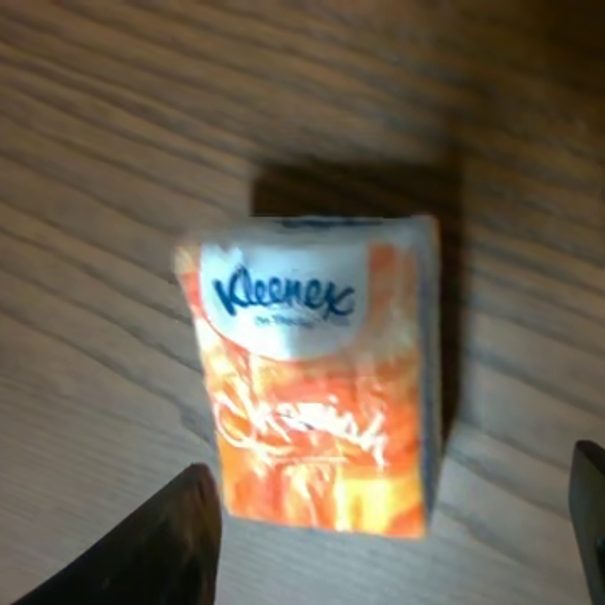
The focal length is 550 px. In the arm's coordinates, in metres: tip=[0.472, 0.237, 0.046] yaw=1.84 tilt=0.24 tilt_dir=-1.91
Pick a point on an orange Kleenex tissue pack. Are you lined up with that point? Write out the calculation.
Orange Kleenex tissue pack: at (316, 378)
Where the gripper would land: (396, 440)
Error right in the picture: about -0.016 m
Error up in the picture: about 0.015 m
Picture right, in the arm's axes = (cos(yaw), sin(yaw)) = (cos(1.84), sin(1.84)) = (-0.266, 0.964)
Picture up, in the arm's axes = (-sin(yaw), cos(yaw)) = (-0.964, -0.266)
Move = error right * picture right + error up * picture up = -0.016 * (-0.266, 0.964) + 0.015 * (-0.964, -0.266) = (-0.010, -0.019) m
New position = tip + move = (0.472, 0.237) + (-0.010, -0.019) = (0.462, 0.218) m
Length of the move = sqrt((-0.010)^2 + (-0.019)^2) = 0.021 m
Lined up (within 0.02 m)? 0.021 >= 0.02, so no
